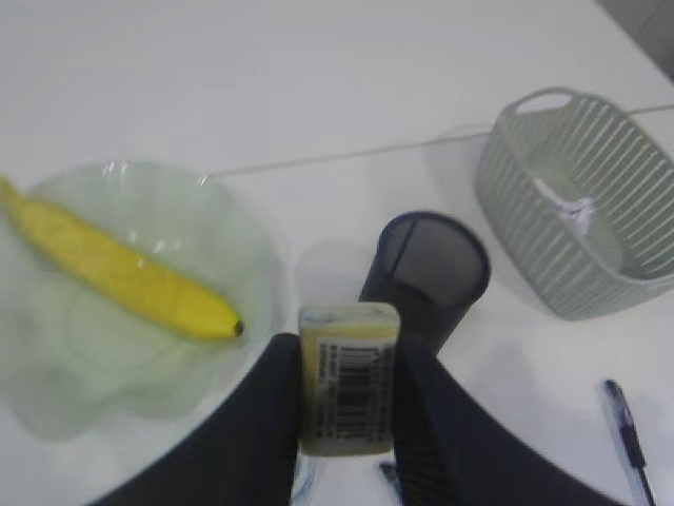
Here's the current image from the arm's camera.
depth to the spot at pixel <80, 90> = 54 centimetres
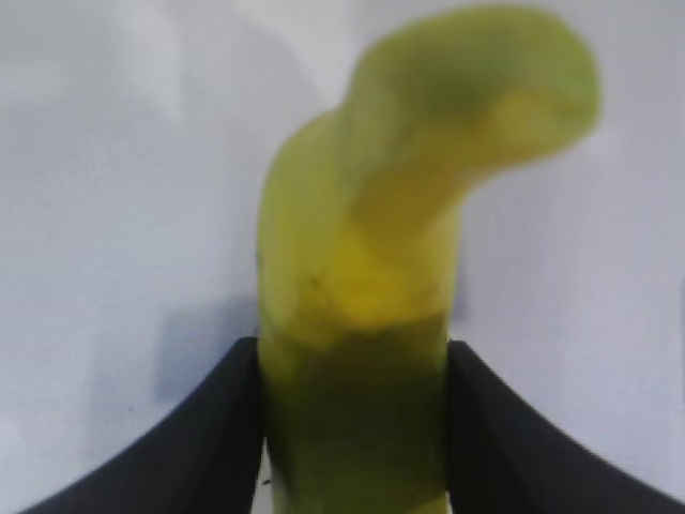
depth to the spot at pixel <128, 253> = 12 centimetres
